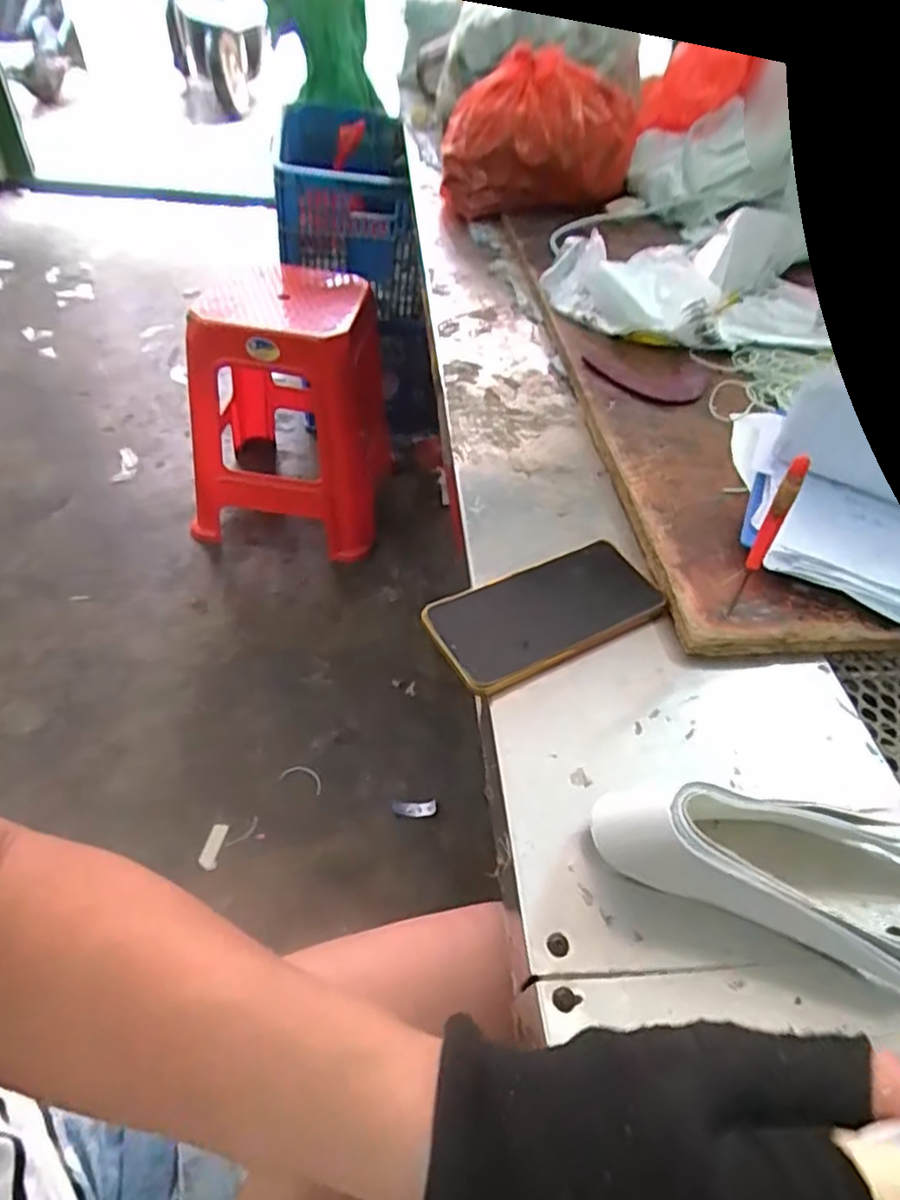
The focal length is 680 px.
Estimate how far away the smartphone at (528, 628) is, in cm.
46.1
